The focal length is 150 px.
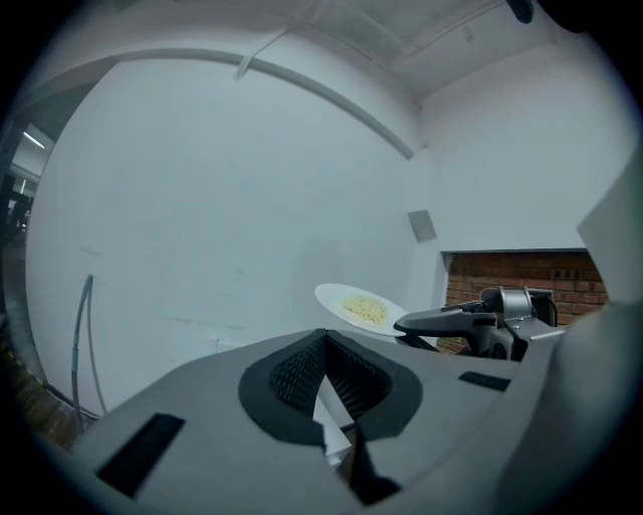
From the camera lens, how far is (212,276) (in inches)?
17.19

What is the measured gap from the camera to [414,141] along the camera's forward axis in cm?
90.6

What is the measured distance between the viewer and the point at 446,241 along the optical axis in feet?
2.660

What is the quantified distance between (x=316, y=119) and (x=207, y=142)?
515 mm

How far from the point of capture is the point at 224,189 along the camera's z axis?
448 millimetres

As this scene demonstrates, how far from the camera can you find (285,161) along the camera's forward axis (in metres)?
0.543

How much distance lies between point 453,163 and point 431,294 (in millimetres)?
933

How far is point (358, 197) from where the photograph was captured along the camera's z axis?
70.8 cm

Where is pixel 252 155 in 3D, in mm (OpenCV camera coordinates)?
(-266, -381, 484)

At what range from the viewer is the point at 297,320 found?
569mm

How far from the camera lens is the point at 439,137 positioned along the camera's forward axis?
0.863 meters

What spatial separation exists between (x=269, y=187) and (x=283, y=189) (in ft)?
0.177

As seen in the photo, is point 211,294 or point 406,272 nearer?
point 211,294

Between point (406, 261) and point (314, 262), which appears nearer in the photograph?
point (314, 262)

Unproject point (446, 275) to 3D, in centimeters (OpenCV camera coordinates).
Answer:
(86.9, 13.4, 89.3)

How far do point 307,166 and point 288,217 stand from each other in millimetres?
246

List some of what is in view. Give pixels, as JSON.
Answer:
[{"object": "plate", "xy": [360, 308]}]

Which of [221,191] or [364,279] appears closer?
[221,191]
